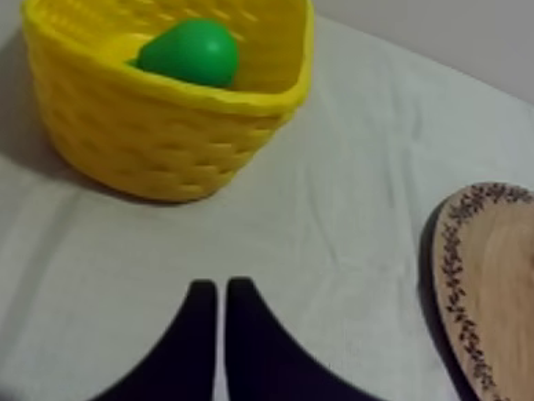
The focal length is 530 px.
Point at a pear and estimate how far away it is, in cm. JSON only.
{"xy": [189, 50], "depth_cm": 41.9}
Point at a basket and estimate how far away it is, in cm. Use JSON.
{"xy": [158, 134], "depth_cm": 31.9}
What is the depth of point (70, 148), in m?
0.357
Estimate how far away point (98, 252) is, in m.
0.337
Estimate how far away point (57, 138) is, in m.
0.362
